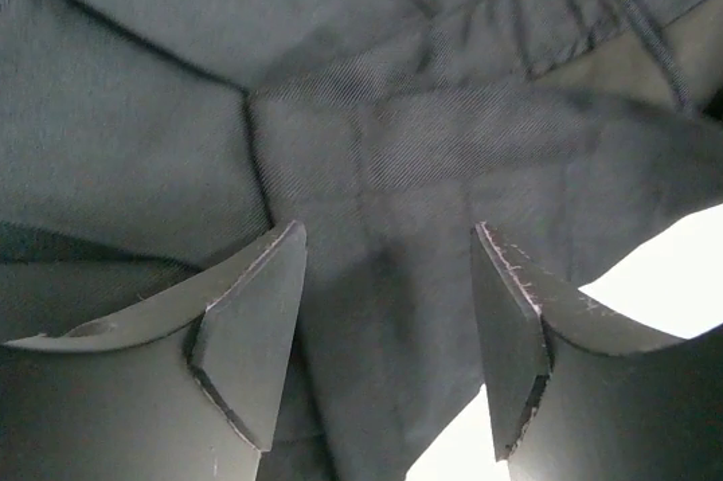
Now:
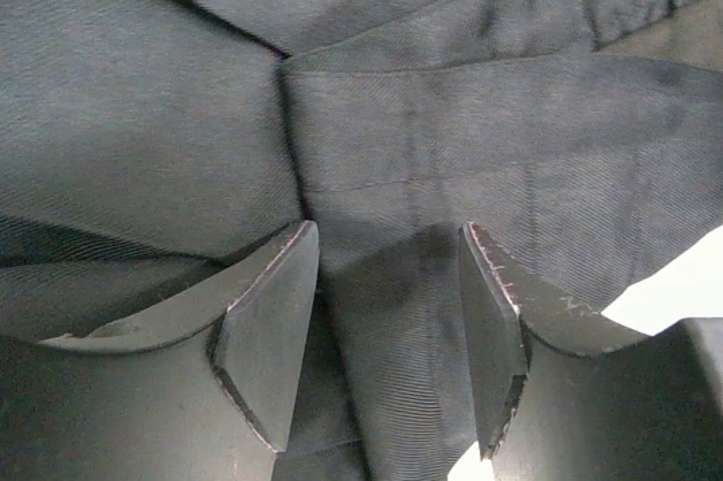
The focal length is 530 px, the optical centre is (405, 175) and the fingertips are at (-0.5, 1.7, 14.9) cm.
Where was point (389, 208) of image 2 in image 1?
[343, 219]
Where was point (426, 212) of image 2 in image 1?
[375, 223]
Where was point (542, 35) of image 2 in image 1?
[475, 70]
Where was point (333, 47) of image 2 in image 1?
[289, 82]
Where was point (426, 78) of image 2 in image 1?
[371, 106]
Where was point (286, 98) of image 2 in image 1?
[250, 125]
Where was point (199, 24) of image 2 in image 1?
[172, 71]
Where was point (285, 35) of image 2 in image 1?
[246, 76]
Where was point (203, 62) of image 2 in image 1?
[176, 101]
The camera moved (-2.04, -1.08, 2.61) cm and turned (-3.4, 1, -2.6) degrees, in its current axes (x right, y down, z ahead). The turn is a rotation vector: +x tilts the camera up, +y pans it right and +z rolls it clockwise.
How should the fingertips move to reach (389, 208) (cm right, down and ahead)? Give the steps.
Same point in image 1: (343, 219)
Lens distortion: small
With the camera's turn undone = (343, 219) rotated by (3.4, -1, 2.6) degrees = (333, 184)
Shift in x = 333 - 389 = -56 px
Pixels from centre = 333 - 405 = -72 px
Depth = (focal length * move right - pixels from centre * move ahead) / shift = (530 * (-2.04) - (-72) * 2.61) / (-56) = (-1081.2 - (-187.92)) / (-56) = -893.28 / (-56) = 16.0 cm
Right of the camera = (x - centre x) * depth / focal length = (389 - 405) * 16.0 / 530 = -0.5 cm
Down from the camera = (y - centre y) * depth / focal length = (208 - 175) * 16.0 / 530 = 1.0 cm
Offset = (right, down, depth) - fingertips = (-0.5, 1.0, 16.0) - (-0.5, 1.7, 14.9) = (0.0, -0.7, 1.1) cm
Between the fingers? maybe
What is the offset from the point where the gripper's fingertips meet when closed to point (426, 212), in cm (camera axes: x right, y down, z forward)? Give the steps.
Same point in image 1: (375, 223)
Lens distortion: small
With the camera's turn undone = (375, 223) rotated by (3.4, -1, 2.6) degrees = (364, 190)
Shift in x = 364 - 426 = -62 px
Pixels from centre = 364 - 405 = -41 px
Depth = (focal length * move right - pixels from centre * move ahead) / shift = (530 * (-2.04) - (-41) * 2.61) / (-62) = (-1081.2 - (-107.01)) / (-62) = -974.19 / (-62) = 15.7 cm
Right of the camera = (x - centre x) * depth / focal length = (426 - 405) * 15.7 / 530 = 0.6 cm
Down from the camera = (y - centre y) * depth / focal length = (212 - 175) * 15.7 / 530 = 1.1 cm
Offset = (right, down, depth) - fingertips = (0.6, 1.1, 15.7) - (-0.5, 1.7, 14.9) = (1.1, -0.6, 0.8) cm
Between the fingers? maybe
